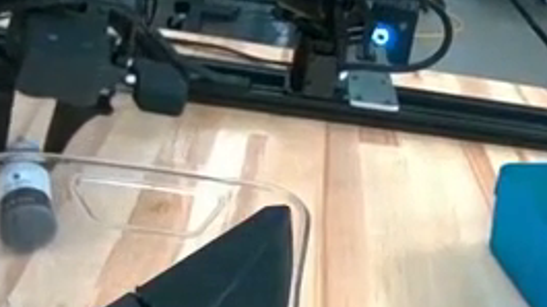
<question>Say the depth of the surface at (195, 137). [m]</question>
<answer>0.619 meters</answer>
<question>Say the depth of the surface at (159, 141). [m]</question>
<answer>0.605 meters</answer>
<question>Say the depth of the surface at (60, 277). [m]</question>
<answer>0.444 meters</answer>
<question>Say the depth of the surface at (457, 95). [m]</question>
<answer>0.727 meters</answer>
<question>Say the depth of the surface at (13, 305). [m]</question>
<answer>0.421 meters</answer>
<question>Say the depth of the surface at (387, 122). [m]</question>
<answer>0.672 meters</answer>
